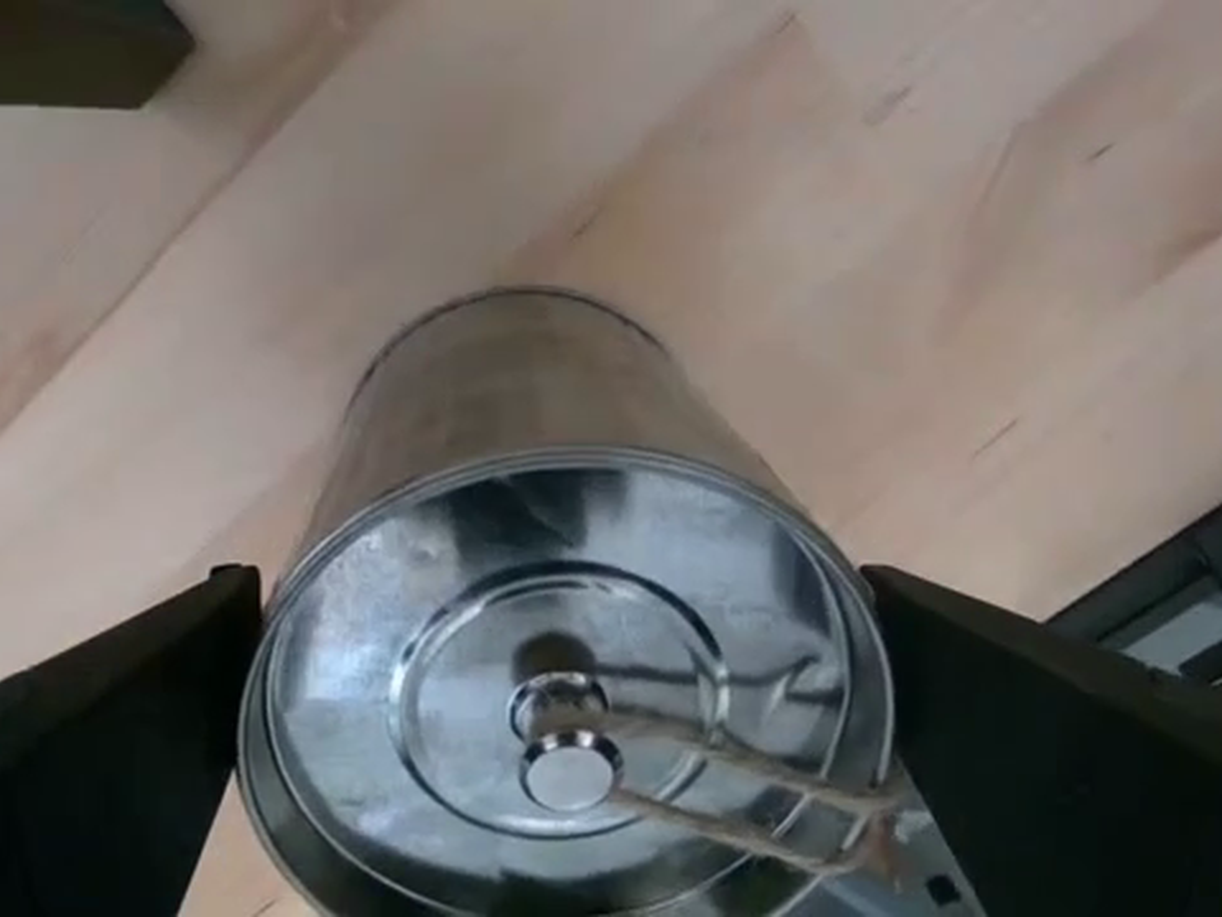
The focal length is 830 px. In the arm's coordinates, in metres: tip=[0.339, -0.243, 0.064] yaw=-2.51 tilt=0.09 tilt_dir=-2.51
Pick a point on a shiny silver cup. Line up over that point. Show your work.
Shiny silver cup: at (561, 689)
Going straight down, the gripper lands at: (569, 610)
Offset right in the image: about -0.003 m
Offset up in the image: about -0.001 m
Image right, in the arm's axes = (cos(yaw), sin(yaw)) = (cos(-2.51), sin(-2.51)) = (-0.807, -0.590)
Image up, in the arm's axes = (-sin(yaw), cos(yaw)) = (0.590, -0.807)
Move = offset right * image right + offset up * image up = -0.003 * (-0.807, -0.590) + (-0.001) * (0.590, -0.807) = (0.002, 0.003) m
Target = tip + move = (0.339, -0.243) + (0.002, 0.003) = (0.341, -0.240) m
Length of the move = sqrt(0.002^2 + 0.003^2) = 0.004 m
Lined up before the move (within 0.02 m)? 0.004 < 0.02, so yes
